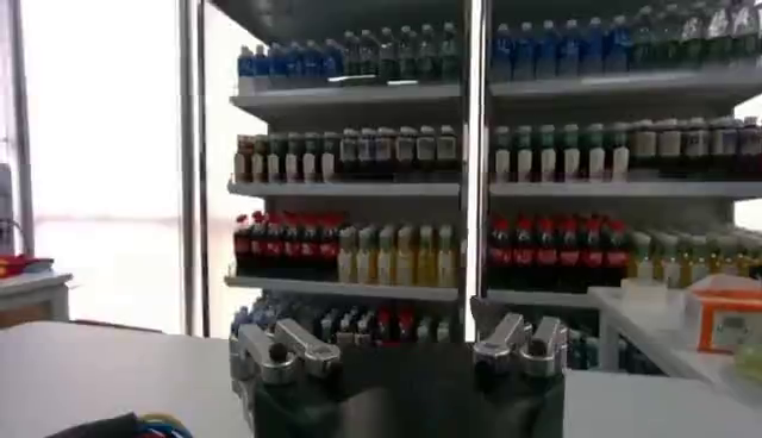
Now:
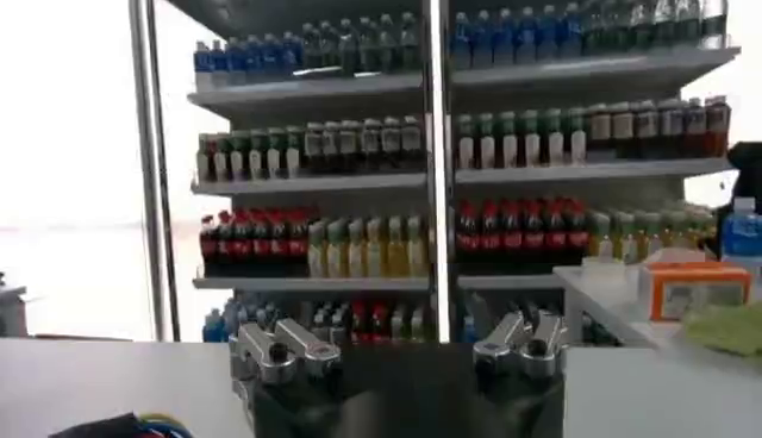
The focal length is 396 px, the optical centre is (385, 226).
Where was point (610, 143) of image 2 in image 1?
[654, 161]
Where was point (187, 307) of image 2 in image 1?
[217, 304]
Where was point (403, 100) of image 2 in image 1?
[440, 109]
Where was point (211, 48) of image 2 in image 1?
[254, 52]
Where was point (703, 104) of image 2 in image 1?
[758, 123]
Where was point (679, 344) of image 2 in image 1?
[730, 378]
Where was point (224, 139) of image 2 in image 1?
[262, 142]
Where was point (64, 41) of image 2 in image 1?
[120, 44]
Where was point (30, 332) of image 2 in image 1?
[71, 317]
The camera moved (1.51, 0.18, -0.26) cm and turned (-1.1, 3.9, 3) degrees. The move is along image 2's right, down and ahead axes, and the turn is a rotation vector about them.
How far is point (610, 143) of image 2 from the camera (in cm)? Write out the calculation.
In image 1: (654, 161)
Lens distortion: small
Without the rotation = (654, 161) rotated by (1.1, -3.9, -3) degrees = (613, 143)
Parallax in x = 613 - 610 = 3 px, too small to triangulate
Depth by eye ~ 130.2 cm
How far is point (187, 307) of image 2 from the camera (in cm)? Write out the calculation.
In image 1: (217, 304)
Lens distortion: small
Without the rotation = (217, 304) rotated by (1.1, -3.9, -3) degrees = (189, 308)
Parallax in x = 189 - 187 = 2 px, too small to triangulate
Depth by eye ~ 220.8 cm
